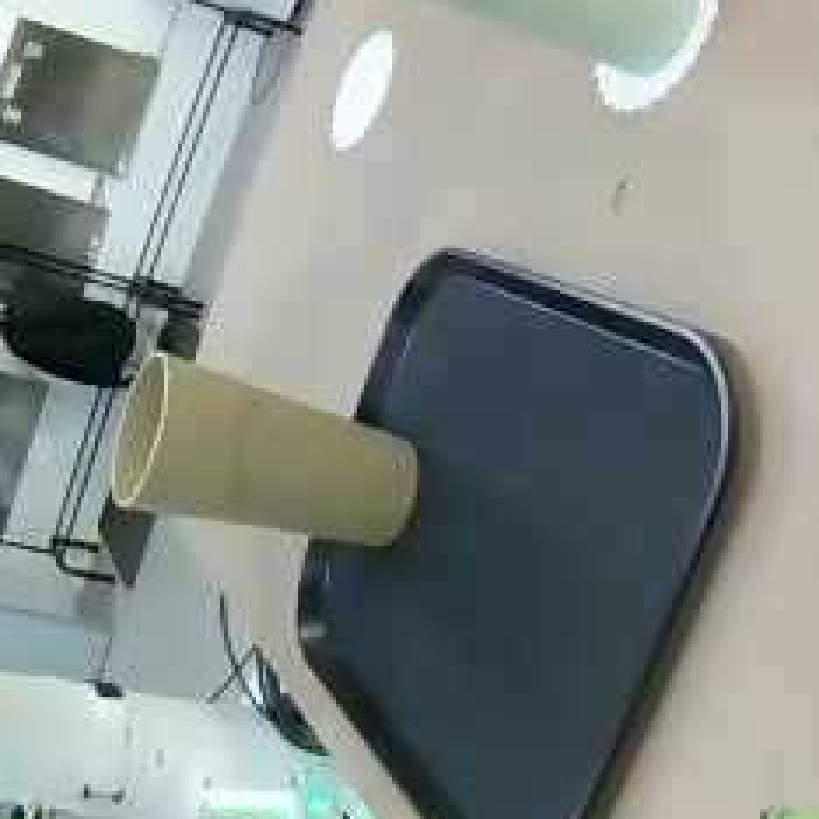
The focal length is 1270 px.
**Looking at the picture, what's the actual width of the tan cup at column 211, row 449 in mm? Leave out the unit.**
68

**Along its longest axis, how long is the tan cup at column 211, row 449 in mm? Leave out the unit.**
168

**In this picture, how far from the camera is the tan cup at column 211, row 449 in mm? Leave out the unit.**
648

